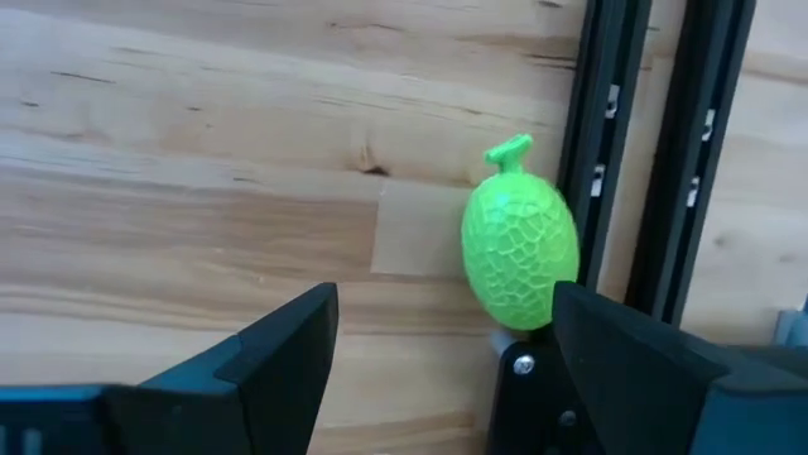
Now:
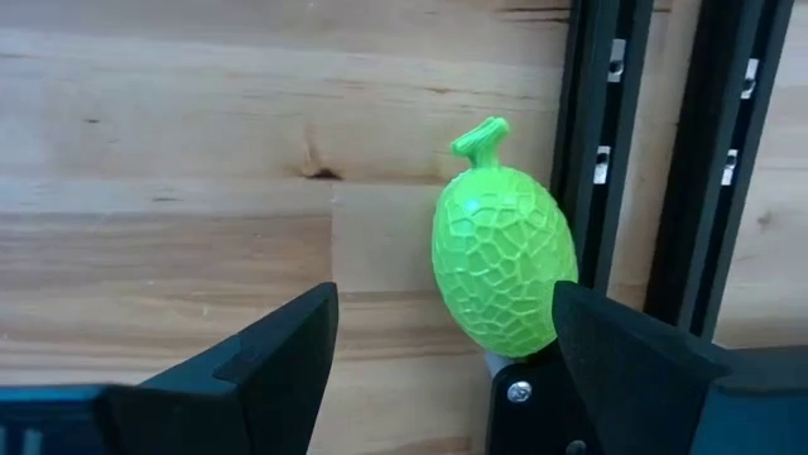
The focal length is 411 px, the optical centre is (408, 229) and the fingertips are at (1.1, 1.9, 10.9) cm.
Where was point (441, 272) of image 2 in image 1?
[471, 253]
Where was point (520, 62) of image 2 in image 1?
[537, 96]
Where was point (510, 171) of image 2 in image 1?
[531, 176]
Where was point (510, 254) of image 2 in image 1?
[532, 238]
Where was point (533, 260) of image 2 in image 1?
[549, 244]
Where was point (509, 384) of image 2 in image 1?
[515, 359]
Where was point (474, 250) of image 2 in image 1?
[504, 233]
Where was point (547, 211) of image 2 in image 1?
[559, 208]
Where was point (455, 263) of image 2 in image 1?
[486, 244]
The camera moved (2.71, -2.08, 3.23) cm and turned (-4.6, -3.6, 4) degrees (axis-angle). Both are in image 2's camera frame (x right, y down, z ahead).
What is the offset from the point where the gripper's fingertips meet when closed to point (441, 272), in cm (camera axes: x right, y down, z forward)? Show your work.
Same point in image 1: (471, 253)
Lens distortion: small
Corrected for the turn = (471, 253) rotated by (4.6, 3.6, -4) degrees = (498, 215)
Shift in x = 498 - 441 = 57 px
Pixels from centre = 498 - 408 = 90 px
Depth = (focal length * move right - pixels from centre * move ahead) / shift = (411 * 2.71 - 90 * 3.23) / 57 = (1113.81 - 290.7) / 57 = 823.11 / 57 = 14.4 cm
Right of the camera = (x - centre x) * depth / focal length = (441 - 408) * 14.4 / 411 = 1.2 cm
Down from the camera = (y - centre y) * depth / focal length = (272 - 229) * 14.4 / 411 = 1.5 cm
Offset = (right, down, depth) - fingertips = (1.2, 1.5, 14.4) - (1.1, 1.9, 10.9) = (0.1, -0.4, 3.5) cm
Between the fingers? no
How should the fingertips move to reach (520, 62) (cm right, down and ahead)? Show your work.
Same point in image 1: (537, 96)
Lens distortion: small
Corrected for the turn = (537, 96) rotated by (4.6, 3.6, -4) degrees = (559, 45)
Shift in x = 559 - 520 = 39 px
Pixels from centre = 559 - 408 = 151 px
Depth = (focal length * move right - pixels from centre * move ahead) / shift = (411 * 2.71 - 151 * 3.23) / 39 = (1113.81 - 487.73) / 39 = 626.08 / 39 = 16.1 cm
Right of the camera = (x - centre x) * depth / focal length = (520 - 408) * 16.1 / 411 = 4.4 cm
Down from the camera = (y - centre y) * depth / focal length = (62 - 229) * 16.1 / 411 = -6.5 cm
Offset = (right, down, depth) - fingertips = (4.4, -6.5, 16.1) - (1.1, 1.9, 10.9) = (3.3, -8.4, 5.2) cm
Between the fingers? no
